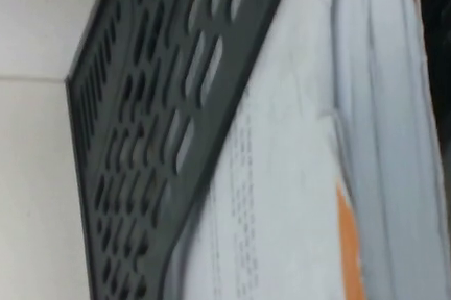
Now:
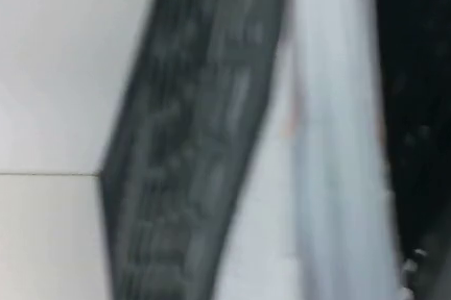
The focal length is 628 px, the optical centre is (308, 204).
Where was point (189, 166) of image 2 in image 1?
[183, 55]
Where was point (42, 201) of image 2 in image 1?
[5, 106]
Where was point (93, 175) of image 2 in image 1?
[60, 81]
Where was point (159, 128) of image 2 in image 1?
[145, 19]
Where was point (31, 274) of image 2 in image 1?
out of view
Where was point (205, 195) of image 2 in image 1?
[202, 84]
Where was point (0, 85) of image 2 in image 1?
out of view
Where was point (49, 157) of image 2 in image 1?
[13, 58]
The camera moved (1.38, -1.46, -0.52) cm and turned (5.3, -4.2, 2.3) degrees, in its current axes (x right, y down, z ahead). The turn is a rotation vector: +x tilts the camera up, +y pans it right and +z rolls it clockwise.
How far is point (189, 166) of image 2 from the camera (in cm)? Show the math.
Match in image 1: (183, 55)
Lens distortion: small
Corrected for the turn = (183, 55) rotated by (-5.3, 4.2, -2.3) degrees = (227, 121)
Shift in y = 121 - 166 = -45 px
Pixels from centre = 121 - 204 = -83 px
Depth = (focal length * move down - pixels from centre * move ahead) / shift = (628 * (-1.46) - (-83) * (-0.52)) / (-45) = (-916.88 - 43.16) / (-45) = -960.04 / (-45) = 21.3 cm
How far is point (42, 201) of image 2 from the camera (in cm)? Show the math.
Match in image 1: (5, 106)
Lens distortion: small
Corrected for the turn = (5, 106) rotated by (-5.3, 4.2, -2.3) degrees = (60, 178)
Shift in y = 178 - 201 = -23 px
Pixels from centre = 178 - 204 = -26 px
Depth = (focal length * move down - pixels from centre * move ahead) / shift = (628 * (-1.46) - (-26) * (-0.52)) / (-23) = (-916.88 - 13.52) / (-23) = -930.4 / (-23) = 40.5 cm
